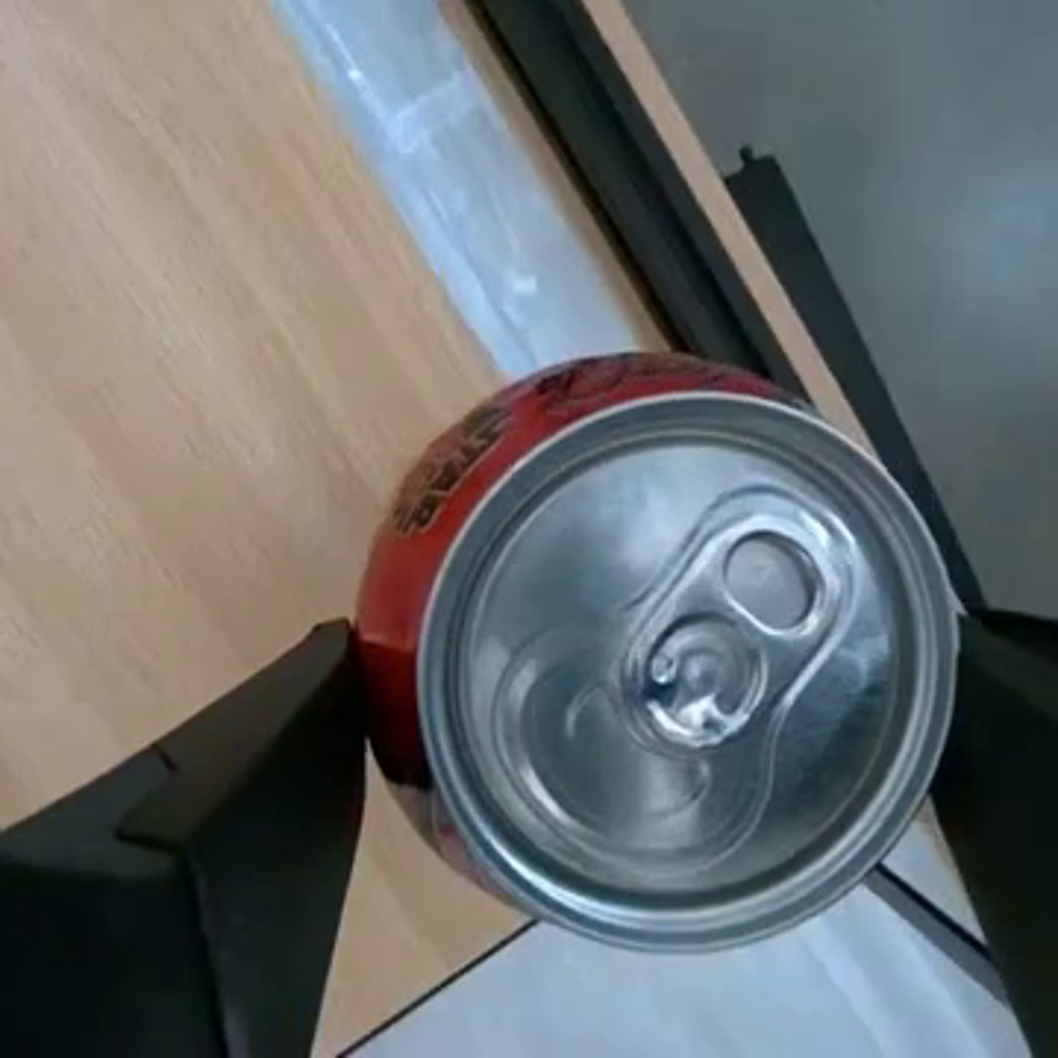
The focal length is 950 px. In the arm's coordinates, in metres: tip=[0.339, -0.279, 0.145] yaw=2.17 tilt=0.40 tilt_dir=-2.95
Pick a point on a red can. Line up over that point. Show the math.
Red can: at (665, 692)
Where the gripper would land: (648, 687)
Error right in the picture: about -0.002 m
Error up in the picture: about 0.001 m
Picture right, in the arm's axes = (cos(yaw), sin(yaw)) = (cos(2.17), sin(2.17)) = (-0.564, 0.826)
Picture up, in the arm's axes = (-sin(yaw), cos(yaw)) = (-0.826, -0.564)
Move = error right * picture right + error up * picture up = -0.002 * (-0.564, 0.826) + 0.001 * (-0.826, -0.564) = (0.000, -0.002) m
Target = tip + move = (0.339, -0.279) + (0.000, -0.002) = (0.339, -0.281) m
Length of the move = sqrt(0.000^2 + (-0.002)^2) = 0.002 m
Lined up before the move (within 0.02 m)? 0.002 < 0.02, so yes
